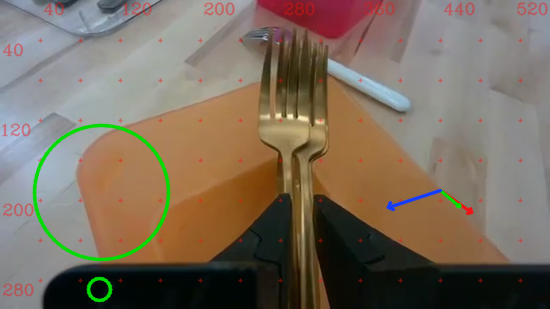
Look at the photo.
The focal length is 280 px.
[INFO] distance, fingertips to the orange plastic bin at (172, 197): 9.8cm
